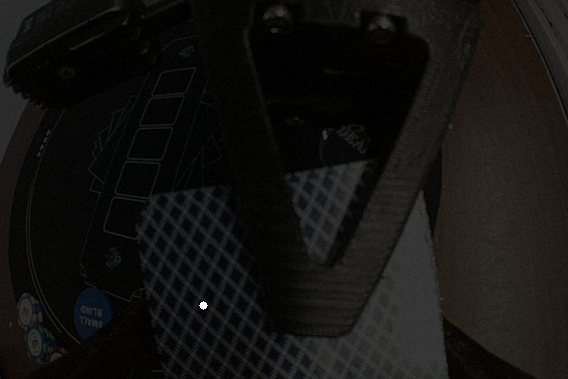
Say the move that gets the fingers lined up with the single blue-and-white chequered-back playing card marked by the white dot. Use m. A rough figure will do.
left: 0.02 m, up: 0.03 m

